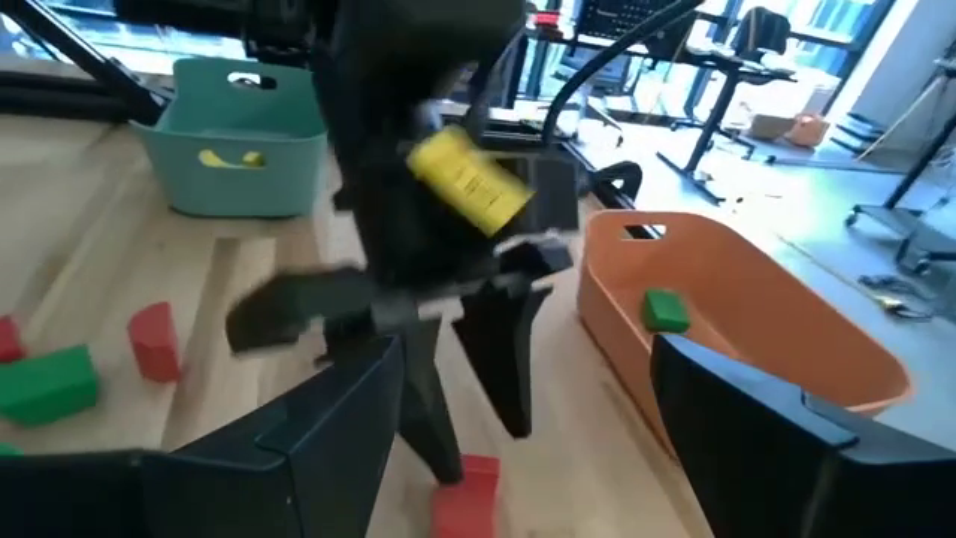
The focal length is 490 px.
**how much to nudge the hand left or right for the red block at (151, 329)
[mm] A rough figure will do.**
left by 198

